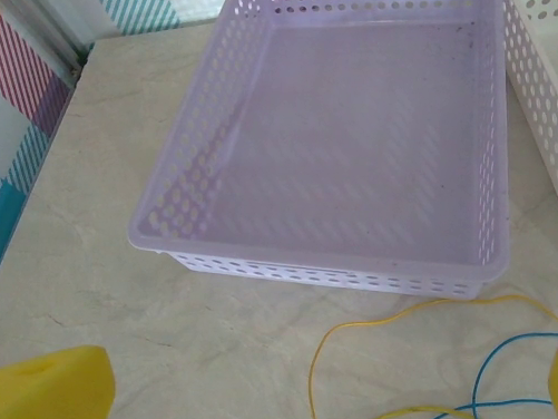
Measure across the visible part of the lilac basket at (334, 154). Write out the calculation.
True size ≈ 25.1 cm
Opposite edges: (177, 120), (505, 120)
Size in the image = 505 − 177 = 328 px
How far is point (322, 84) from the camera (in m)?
0.46
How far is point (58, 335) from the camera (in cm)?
36.8
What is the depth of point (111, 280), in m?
0.39
